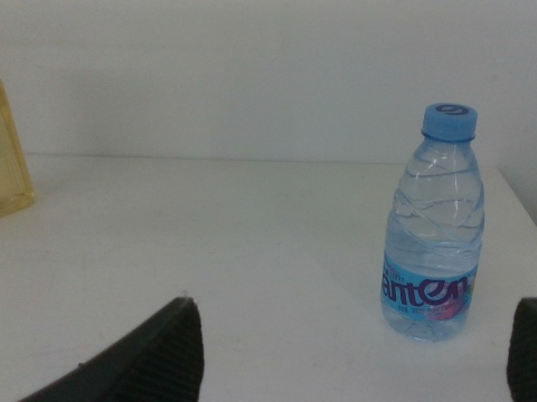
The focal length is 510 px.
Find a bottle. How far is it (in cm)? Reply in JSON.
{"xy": [435, 219], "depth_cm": 32.5}
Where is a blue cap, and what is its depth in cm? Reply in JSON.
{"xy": [450, 118], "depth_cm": 30.1}
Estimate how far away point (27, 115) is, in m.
0.64
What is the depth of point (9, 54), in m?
0.60
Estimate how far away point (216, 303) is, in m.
0.40
